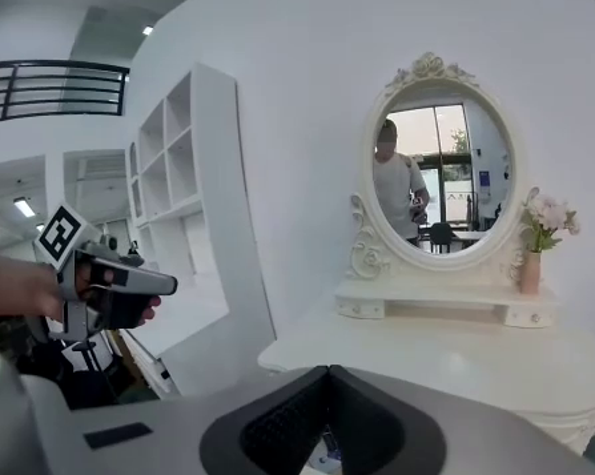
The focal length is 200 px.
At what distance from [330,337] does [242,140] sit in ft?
3.084

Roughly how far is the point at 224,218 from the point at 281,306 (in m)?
0.506

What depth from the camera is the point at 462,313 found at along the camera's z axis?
0.488 meters

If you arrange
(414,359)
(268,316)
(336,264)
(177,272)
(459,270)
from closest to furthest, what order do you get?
(414,359) → (459,270) → (336,264) → (268,316) → (177,272)

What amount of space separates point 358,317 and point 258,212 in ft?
2.134

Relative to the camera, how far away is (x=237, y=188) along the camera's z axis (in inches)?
37.41

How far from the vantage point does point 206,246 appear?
130.1cm

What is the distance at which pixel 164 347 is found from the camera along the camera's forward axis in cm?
61.6

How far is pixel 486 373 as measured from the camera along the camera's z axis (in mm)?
258

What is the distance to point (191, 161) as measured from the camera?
1.034 m

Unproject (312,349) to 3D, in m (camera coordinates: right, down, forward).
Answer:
(0.034, 0.308, 0.505)

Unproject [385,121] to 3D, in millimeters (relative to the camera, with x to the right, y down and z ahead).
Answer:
(270, -389, 594)

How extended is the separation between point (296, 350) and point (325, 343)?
8.6 cm

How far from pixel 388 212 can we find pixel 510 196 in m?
0.392

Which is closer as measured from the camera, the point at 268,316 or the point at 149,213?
the point at 268,316

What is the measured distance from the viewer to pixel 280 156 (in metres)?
0.857

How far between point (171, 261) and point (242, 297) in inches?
29.15

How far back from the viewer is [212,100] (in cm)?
83.8

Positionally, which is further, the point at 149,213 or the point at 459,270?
the point at 149,213

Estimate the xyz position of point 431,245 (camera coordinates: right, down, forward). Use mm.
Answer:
(438, 14, 577)

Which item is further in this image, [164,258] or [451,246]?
[164,258]

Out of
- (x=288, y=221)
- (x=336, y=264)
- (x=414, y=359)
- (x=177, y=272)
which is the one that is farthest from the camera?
(x=177, y=272)

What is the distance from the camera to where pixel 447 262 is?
1.738 ft
